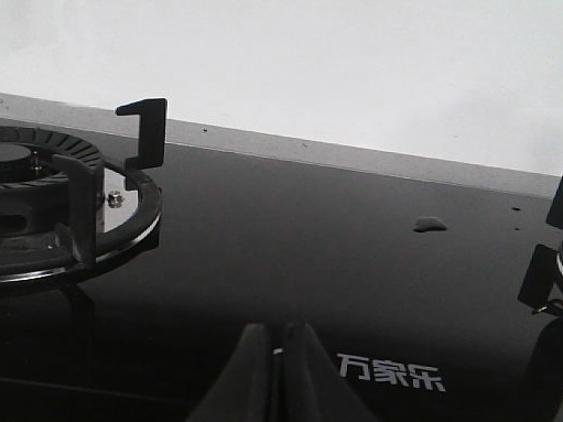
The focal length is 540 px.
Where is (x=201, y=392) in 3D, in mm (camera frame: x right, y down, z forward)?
(-32, 72, 215)

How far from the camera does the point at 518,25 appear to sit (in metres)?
0.52

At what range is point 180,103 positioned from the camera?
1.816 feet

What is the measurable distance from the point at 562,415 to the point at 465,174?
37.4 cm

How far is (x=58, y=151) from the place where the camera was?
1.113 feet

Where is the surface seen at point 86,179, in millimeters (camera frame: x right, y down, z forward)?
(-89, -15, 248)

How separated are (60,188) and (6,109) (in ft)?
0.87

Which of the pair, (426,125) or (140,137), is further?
(426,125)

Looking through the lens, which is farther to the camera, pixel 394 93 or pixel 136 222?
pixel 394 93

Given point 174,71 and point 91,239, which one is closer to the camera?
point 91,239

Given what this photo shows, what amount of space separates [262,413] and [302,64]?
0.49 meters

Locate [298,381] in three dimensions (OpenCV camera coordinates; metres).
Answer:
(0.002, 0.026, 0.082)

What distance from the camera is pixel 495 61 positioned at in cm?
52.9

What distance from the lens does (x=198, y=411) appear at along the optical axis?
76 millimetres

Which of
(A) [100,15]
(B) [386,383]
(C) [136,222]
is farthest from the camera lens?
(A) [100,15]

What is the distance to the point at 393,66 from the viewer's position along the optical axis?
533 mm

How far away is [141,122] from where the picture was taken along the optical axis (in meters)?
0.37

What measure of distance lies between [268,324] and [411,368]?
6.9 centimetres

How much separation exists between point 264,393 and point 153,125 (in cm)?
31.9

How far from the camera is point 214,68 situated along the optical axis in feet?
1.77

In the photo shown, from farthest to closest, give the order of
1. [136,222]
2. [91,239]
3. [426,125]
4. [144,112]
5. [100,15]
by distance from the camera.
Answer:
1. [426,125]
2. [100,15]
3. [144,112]
4. [136,222]
5. [91,239]

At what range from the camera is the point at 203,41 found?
528 mm
